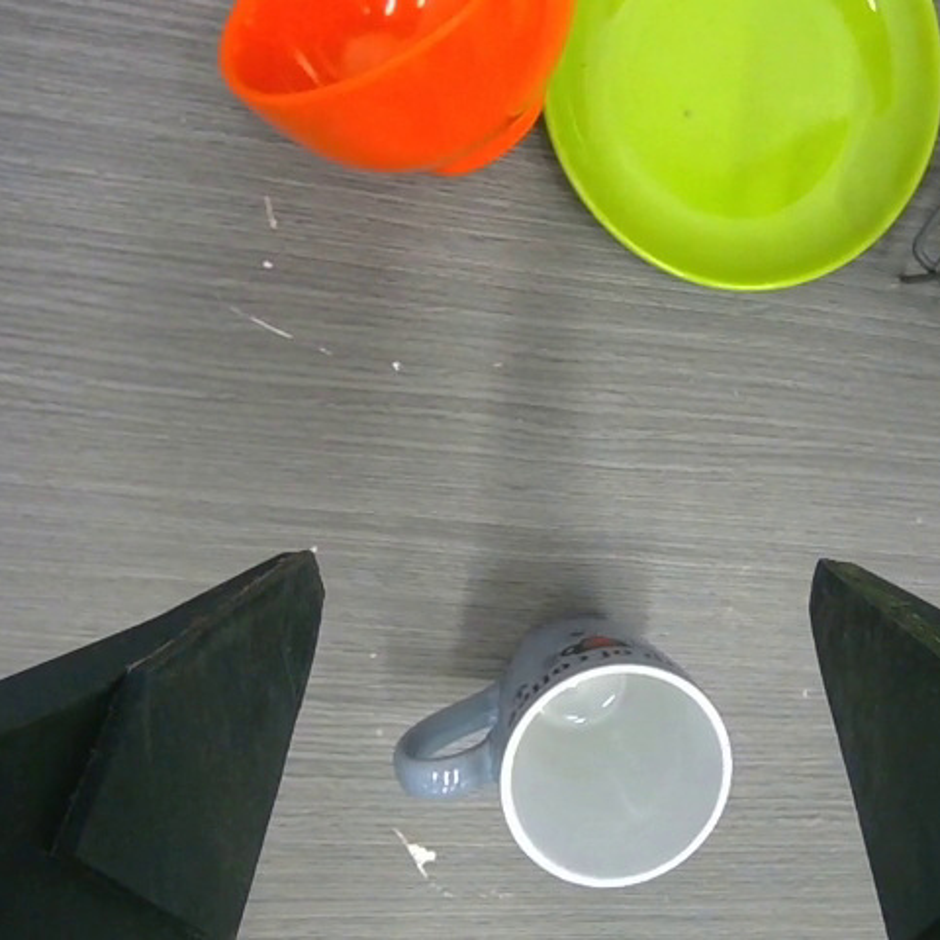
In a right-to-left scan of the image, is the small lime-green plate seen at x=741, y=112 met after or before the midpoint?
before

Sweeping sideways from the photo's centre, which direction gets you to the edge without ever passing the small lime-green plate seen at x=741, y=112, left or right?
left

